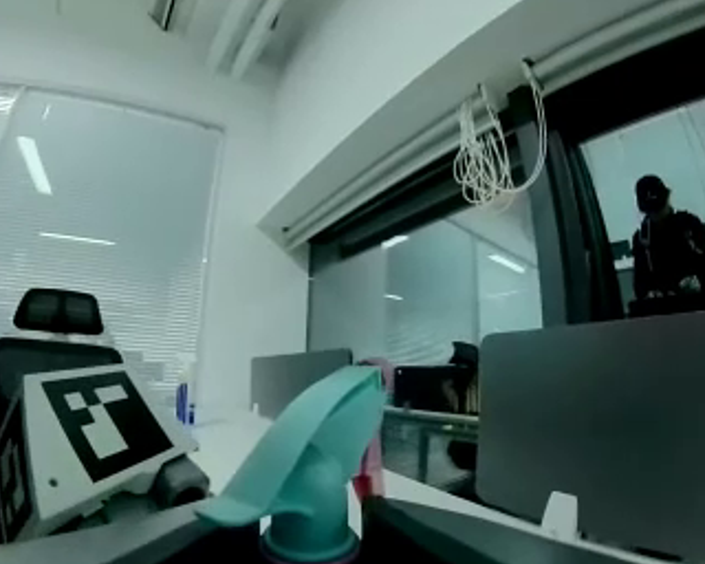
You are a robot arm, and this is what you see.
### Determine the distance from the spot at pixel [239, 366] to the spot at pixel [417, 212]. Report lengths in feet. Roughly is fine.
approx. 4 ft

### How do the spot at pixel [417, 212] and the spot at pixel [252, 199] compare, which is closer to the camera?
the spot at pixel [417, 212]

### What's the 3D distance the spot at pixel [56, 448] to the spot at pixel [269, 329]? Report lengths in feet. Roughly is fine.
approx. 6 ft

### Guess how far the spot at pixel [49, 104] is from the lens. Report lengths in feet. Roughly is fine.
approx. 4 ft

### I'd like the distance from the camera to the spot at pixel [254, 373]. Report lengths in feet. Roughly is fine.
approx. 4 ft

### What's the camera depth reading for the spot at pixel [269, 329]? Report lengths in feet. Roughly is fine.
approx. 6 ft

